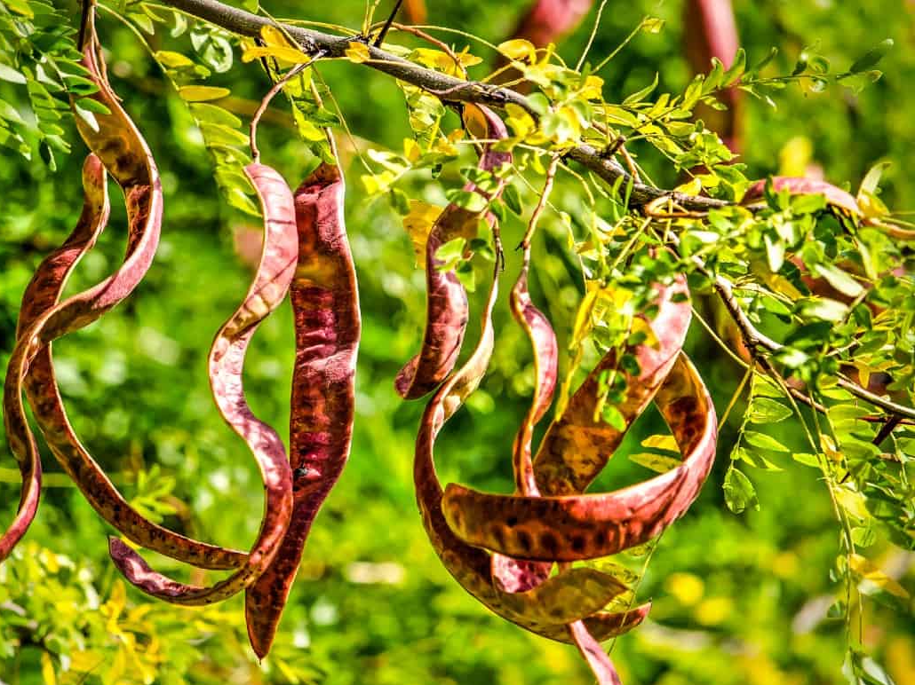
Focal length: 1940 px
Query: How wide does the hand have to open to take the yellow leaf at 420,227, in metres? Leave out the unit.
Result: 0.014
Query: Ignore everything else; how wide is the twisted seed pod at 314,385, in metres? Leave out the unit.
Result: 0.026
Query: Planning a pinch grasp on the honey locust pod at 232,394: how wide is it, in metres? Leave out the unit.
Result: 0.032
